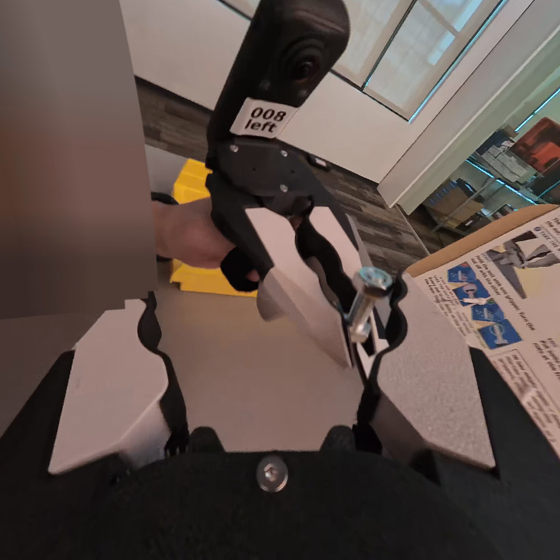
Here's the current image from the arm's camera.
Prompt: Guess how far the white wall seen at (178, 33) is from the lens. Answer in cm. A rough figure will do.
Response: 208

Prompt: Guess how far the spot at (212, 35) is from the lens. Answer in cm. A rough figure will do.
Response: 213

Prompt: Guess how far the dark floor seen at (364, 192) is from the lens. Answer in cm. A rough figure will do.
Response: 326

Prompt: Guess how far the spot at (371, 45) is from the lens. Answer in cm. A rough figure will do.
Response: 244

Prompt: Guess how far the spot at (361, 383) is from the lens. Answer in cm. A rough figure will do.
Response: 46

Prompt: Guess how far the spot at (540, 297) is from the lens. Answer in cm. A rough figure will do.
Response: 33

